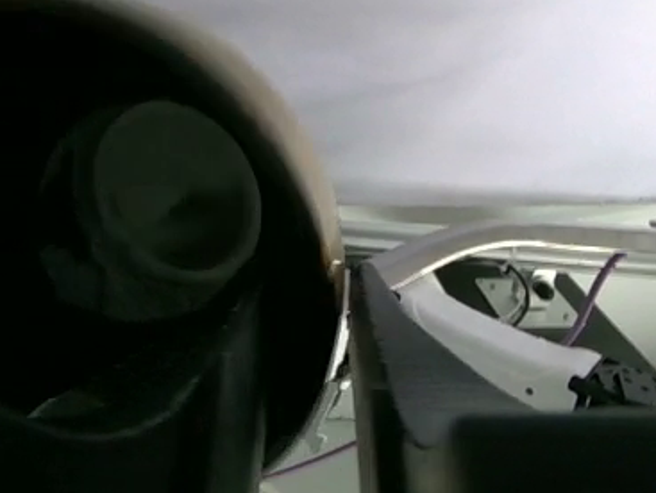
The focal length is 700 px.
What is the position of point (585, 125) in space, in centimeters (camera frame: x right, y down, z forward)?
(25.4, -11.9, 67.6)

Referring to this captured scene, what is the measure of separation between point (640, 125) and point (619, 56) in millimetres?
142

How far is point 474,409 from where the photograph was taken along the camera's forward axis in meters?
0.07

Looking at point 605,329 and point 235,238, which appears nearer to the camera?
point 235,238

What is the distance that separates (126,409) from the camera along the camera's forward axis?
2.85 inches

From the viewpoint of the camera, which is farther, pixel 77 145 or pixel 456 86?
pixel 456 86

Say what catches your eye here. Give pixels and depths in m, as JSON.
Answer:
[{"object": "black bowl", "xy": [40, 218], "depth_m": 0.176}]

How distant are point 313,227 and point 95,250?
7.3 cm

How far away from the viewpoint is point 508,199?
0.83m

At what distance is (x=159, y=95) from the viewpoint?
0.17 m

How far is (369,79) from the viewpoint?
0.58 meters

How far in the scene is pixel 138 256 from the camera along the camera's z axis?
0.603 ft

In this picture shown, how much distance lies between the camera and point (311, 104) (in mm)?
613

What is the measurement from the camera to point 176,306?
18.3 centimetres

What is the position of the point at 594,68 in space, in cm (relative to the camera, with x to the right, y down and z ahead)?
(22.8, -15.2, 58.2)

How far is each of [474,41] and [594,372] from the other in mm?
291

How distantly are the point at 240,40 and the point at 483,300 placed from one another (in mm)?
518

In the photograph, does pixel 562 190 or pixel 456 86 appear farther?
pixel 562 190
